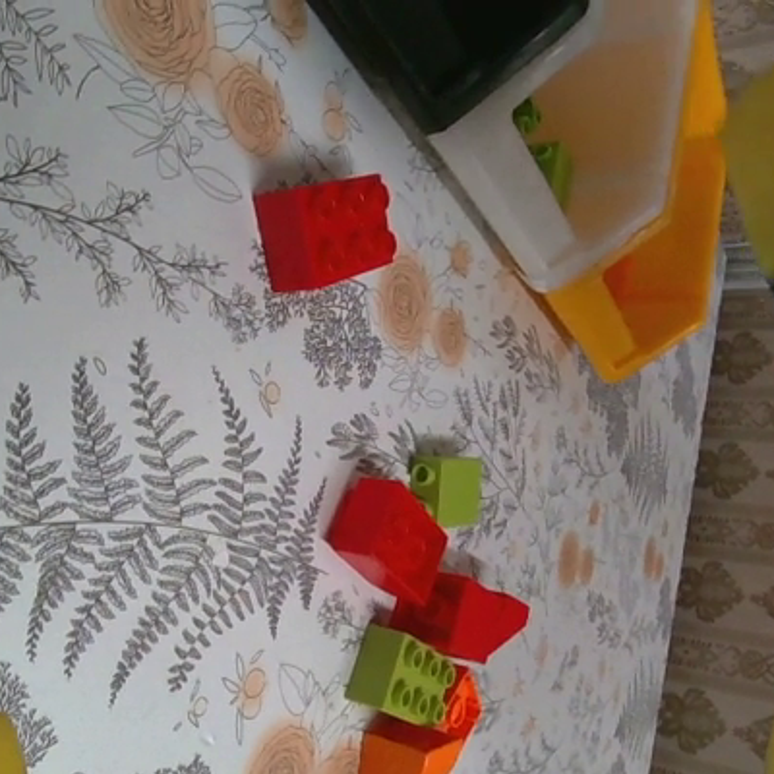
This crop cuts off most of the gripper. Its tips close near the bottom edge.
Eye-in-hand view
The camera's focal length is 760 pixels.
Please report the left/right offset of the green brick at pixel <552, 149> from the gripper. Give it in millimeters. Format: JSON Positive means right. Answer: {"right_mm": 80}
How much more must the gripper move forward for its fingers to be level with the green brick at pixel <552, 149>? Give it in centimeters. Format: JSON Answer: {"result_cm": 32.1}
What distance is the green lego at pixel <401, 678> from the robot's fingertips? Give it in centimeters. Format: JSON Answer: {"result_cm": 21.6}
